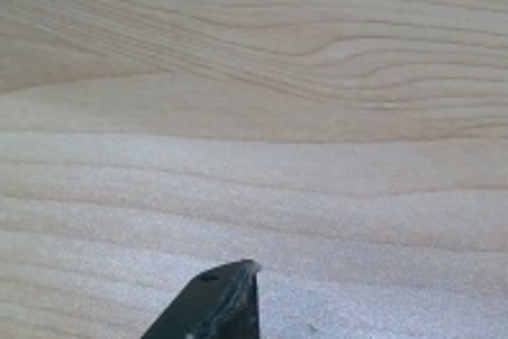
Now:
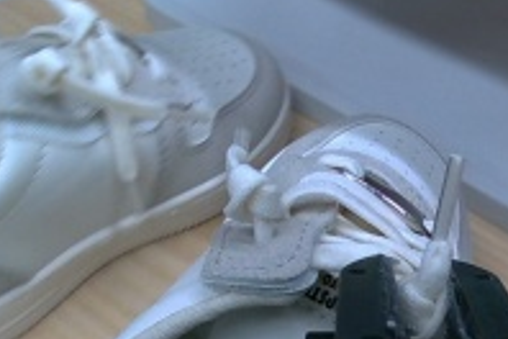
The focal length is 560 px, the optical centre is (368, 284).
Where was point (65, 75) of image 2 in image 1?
out of view
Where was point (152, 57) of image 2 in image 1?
out of view
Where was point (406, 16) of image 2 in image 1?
out of view
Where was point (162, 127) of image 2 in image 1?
out of view
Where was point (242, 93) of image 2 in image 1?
out of view
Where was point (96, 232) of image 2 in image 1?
out of view
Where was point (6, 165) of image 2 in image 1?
out of view
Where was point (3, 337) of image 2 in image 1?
out of view
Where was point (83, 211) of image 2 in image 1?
out of view
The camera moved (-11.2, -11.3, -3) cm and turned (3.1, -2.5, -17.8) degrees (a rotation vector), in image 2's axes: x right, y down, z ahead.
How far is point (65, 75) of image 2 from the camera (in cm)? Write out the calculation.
Same point in image 1: out of view, so can't triangulate
Depth ≈ 13.9 cm
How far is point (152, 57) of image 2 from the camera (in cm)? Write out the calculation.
Same point in image 1: out of view, so can't triangulate
Depth ≈ 16.6 cm
